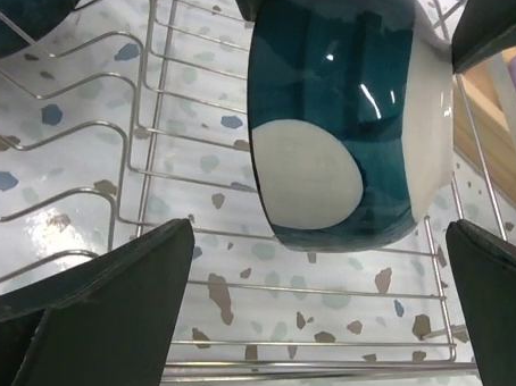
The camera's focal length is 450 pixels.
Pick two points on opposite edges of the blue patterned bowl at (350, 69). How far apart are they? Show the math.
Actual size ≈ 6.9 cm
Edge pixels: (248, 112), (451, 112)
Size in pixels = 451 − 248 = 203 px
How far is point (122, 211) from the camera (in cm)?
26.3
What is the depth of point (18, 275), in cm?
22.6
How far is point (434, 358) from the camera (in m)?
0.298
